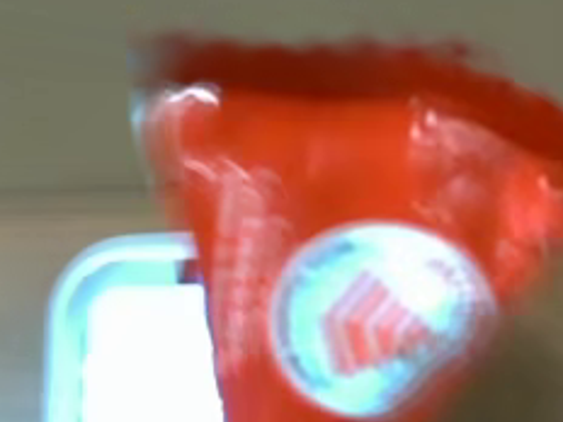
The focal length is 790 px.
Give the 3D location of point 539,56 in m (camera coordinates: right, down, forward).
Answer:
(0.076, -0.046, 0.233)

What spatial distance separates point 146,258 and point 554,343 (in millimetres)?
143

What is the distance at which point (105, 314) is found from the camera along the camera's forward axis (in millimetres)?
209

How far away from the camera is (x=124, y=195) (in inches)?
12.69

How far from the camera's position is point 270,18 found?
22.8 centimetres

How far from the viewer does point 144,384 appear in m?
0.203

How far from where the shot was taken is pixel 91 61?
24.8 cm

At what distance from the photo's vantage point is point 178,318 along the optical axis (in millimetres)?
204

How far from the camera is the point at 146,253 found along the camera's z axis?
8.32 inches

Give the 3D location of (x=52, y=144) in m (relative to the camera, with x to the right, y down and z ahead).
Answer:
(-0.087, -0.025, 0.297)

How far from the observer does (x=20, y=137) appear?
0.961 feet

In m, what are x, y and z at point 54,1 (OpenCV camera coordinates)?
(-0.066, -0.061, 0.226)

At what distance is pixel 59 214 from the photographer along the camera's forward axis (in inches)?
13.26
